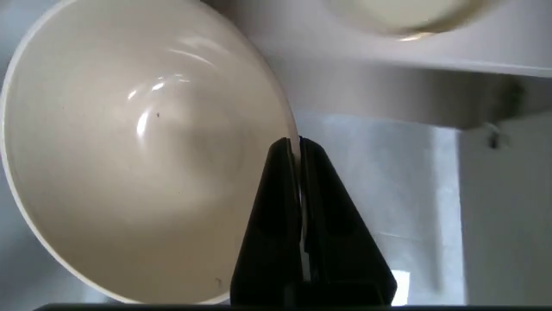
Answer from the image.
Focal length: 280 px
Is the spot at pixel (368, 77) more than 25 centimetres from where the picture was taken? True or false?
True
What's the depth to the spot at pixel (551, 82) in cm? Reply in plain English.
The depth is 33 centimetres.
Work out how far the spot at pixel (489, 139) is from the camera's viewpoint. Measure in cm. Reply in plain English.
The spot at pixel (489, 139) sits about 44 centimetres away.
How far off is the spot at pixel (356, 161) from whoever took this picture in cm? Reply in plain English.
Close to 68 centimetres.
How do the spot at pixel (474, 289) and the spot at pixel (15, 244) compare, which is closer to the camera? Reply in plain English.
Closer: the spot at pixel (474, 289)
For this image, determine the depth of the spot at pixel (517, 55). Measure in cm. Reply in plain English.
Maybe 25 centimetres.
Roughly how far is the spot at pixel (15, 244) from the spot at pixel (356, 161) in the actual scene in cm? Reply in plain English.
Approximately 76 centimetres.
